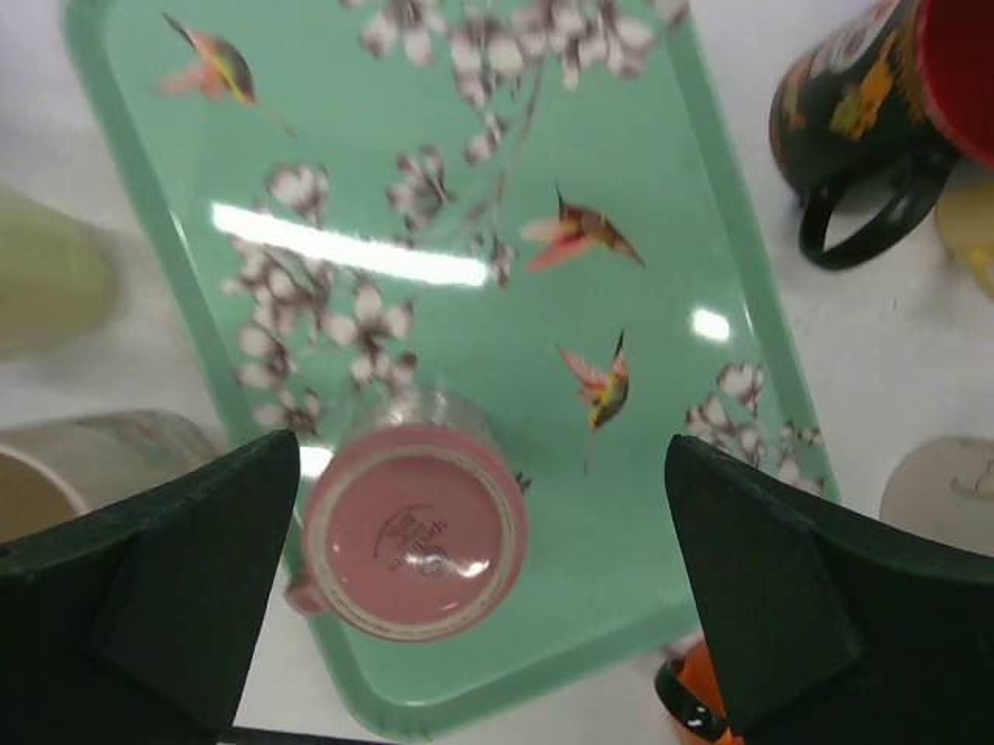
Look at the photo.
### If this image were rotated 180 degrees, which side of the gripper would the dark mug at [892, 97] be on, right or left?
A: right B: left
B

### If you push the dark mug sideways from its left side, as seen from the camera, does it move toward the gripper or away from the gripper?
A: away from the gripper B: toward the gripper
A

